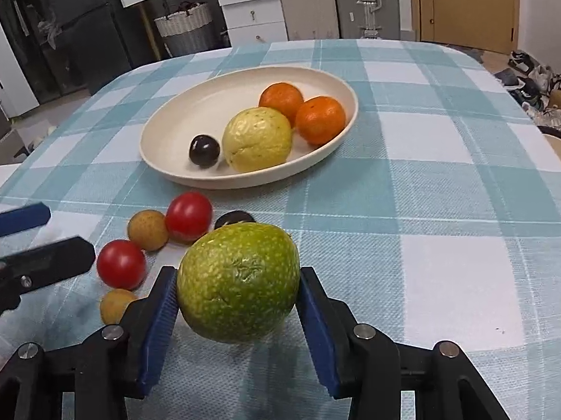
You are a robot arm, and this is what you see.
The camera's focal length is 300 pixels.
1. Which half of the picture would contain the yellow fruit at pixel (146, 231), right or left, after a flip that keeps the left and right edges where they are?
left
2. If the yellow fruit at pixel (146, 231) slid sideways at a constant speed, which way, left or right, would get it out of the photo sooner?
left
